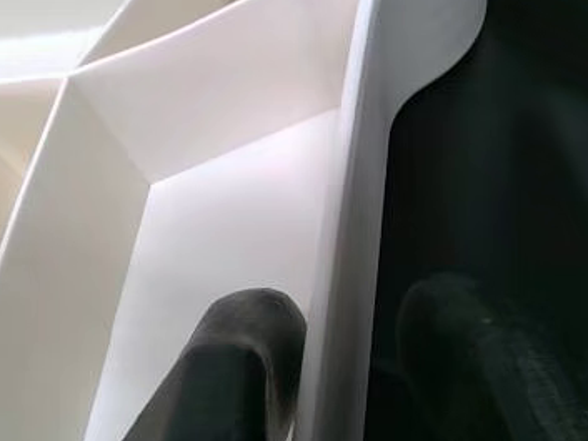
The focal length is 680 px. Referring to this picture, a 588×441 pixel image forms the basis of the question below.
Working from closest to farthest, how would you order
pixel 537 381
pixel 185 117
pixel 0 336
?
pixel 537 381, pixel 0 336, pixel 185 117

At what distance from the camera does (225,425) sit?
62 mm

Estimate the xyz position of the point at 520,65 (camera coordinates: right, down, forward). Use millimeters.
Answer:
(54, -37, 163)

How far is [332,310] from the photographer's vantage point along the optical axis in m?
0.090

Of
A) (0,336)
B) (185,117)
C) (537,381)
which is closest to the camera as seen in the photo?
(537,381)

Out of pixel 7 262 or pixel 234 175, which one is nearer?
pixel 7 262

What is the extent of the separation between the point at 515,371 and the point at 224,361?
3.0cm

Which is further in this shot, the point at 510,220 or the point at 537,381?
the point at 510,220

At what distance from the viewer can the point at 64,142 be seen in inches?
5.74

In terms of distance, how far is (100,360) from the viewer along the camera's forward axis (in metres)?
0.145

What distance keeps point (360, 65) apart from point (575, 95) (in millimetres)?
61

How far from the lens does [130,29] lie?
0.164 m

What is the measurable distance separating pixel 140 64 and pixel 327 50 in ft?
0.134

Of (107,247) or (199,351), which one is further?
(107,247)

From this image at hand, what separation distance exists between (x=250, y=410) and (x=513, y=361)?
0.027 m

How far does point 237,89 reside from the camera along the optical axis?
157 millimetres

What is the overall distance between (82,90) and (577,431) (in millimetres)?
128

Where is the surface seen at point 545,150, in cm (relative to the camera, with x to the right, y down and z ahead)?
(5.5, -1.5, 14.8)

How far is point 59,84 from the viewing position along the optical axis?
152mm

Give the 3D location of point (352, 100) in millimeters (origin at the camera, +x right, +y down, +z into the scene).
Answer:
(10, -20, 115)

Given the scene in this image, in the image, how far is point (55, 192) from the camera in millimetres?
141

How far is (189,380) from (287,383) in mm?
15

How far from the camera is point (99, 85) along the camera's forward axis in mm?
153
